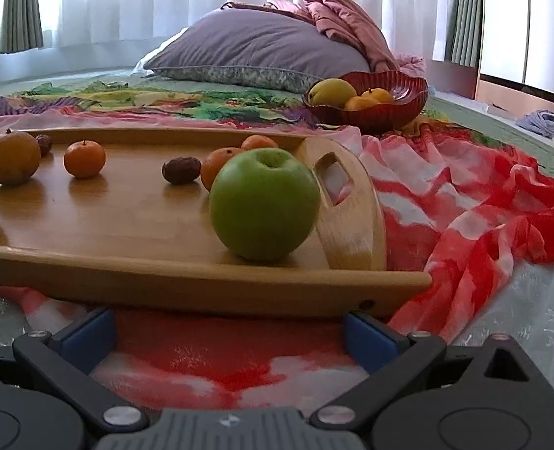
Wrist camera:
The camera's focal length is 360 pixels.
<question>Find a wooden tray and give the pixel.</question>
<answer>(118, 223)</answer>
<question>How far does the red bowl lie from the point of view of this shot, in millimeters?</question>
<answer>~496mm</answer>
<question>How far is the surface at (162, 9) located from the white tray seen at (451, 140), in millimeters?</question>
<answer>white tray not visible</answer>
